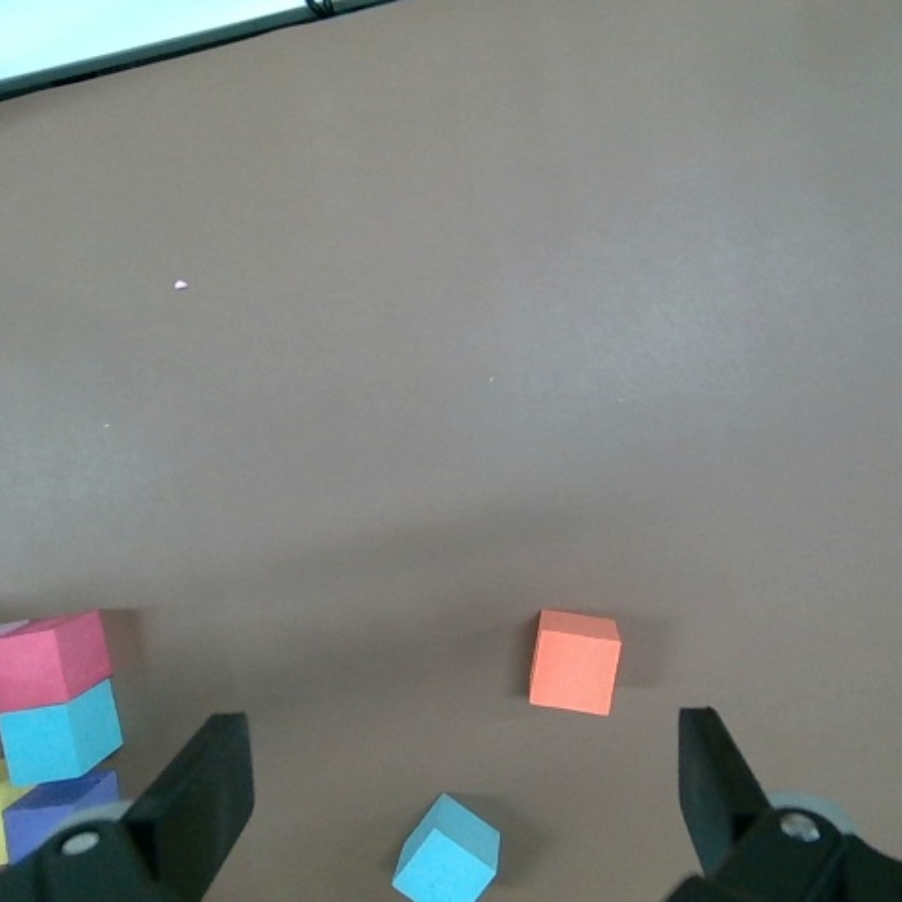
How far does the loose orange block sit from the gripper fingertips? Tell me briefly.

The loose orange block sits 40.5 centimetres from the gripper's fingertips.

